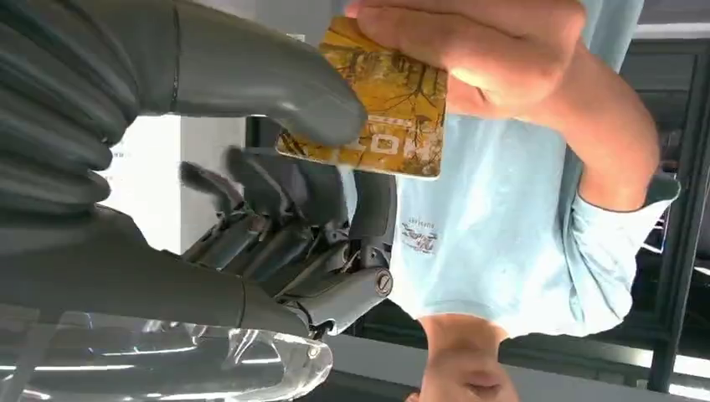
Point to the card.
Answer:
(389, 100)

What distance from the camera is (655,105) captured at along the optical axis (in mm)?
3388
